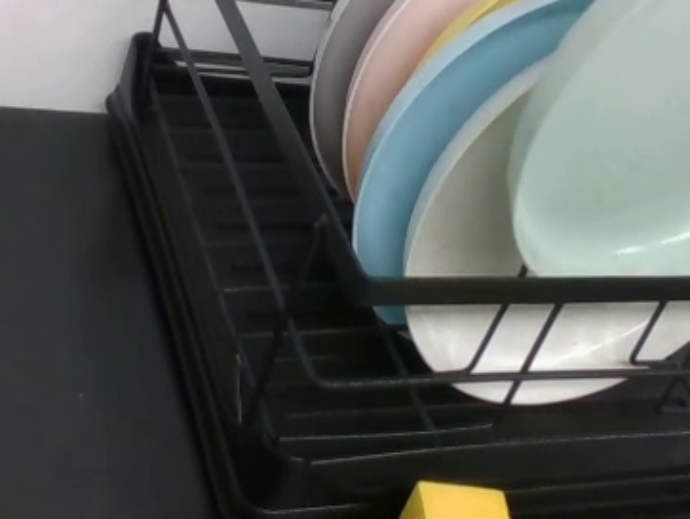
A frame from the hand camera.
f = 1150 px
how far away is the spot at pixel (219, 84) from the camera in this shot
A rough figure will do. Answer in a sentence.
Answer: It's roughly 26 inches from the lens.
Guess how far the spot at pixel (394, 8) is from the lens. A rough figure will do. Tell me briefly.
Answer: 19 inches or so.
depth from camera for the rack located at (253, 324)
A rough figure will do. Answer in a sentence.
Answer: Its depth is about 20 inches.
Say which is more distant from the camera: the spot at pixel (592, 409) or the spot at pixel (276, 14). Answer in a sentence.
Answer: The spot at pixel (276, 14) lies farther out.
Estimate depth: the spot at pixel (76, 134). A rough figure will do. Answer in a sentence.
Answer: It's about 24 inches away.
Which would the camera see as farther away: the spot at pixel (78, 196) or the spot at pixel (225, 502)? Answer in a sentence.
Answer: My answer is the spot at pixel (78, 196).
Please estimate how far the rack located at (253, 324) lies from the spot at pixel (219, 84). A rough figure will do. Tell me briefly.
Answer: Roughly 8 inches.
